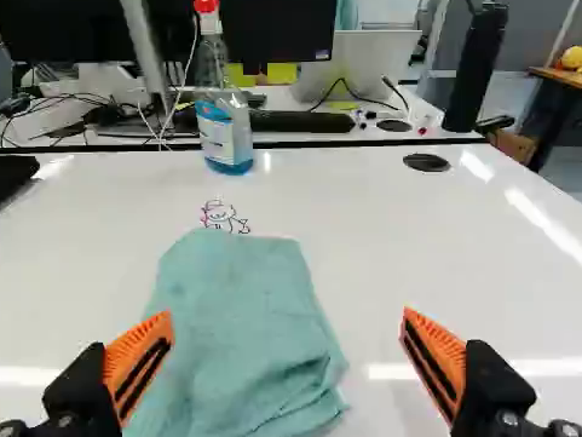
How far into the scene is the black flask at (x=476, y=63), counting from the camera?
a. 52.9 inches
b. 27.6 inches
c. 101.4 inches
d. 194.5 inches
b
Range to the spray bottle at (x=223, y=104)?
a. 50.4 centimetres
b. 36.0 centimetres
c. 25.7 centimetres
a
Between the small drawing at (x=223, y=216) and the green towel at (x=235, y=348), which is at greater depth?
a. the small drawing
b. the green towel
a
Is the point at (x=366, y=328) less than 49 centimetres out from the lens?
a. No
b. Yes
b
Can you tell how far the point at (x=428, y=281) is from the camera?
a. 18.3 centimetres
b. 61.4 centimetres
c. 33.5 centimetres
c
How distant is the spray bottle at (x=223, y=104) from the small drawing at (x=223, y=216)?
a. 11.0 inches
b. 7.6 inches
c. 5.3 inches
b
